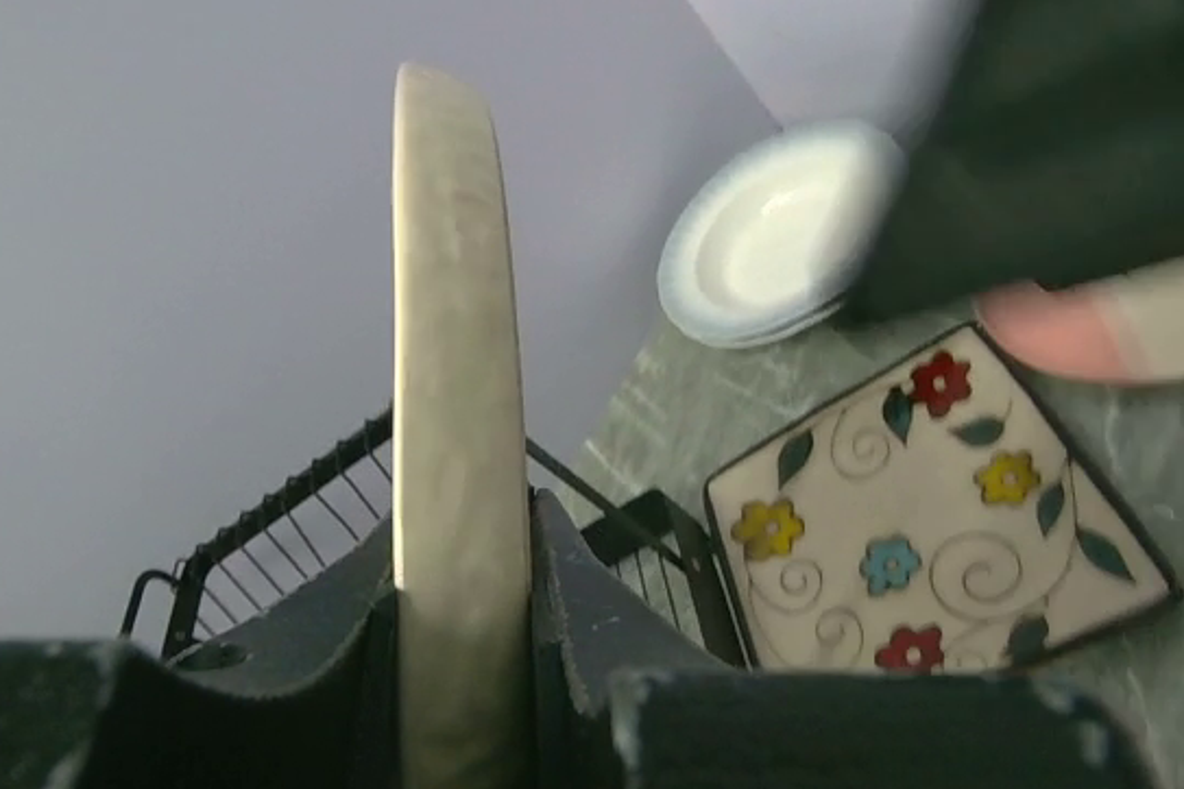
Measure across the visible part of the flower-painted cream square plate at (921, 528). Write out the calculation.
Actual size: about 20.8 cm
Edges: (752, 646), (1079, 455)
Size in the image = sqrt((1079 - 752)^2 + (646 - 455)^2) = 379 px
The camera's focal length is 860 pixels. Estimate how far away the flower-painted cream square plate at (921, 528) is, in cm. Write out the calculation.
Depth = focal length * actual size / size in the image = 860 * 20.8 / 379 = 47.2 cm
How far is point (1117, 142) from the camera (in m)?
0.110
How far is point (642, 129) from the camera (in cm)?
73.5
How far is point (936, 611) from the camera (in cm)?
46.1
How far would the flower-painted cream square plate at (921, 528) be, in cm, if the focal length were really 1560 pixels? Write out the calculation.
Depth = focal length * actual size / size in the image = 1560 * 20.8 / 379 = 85.6 cm
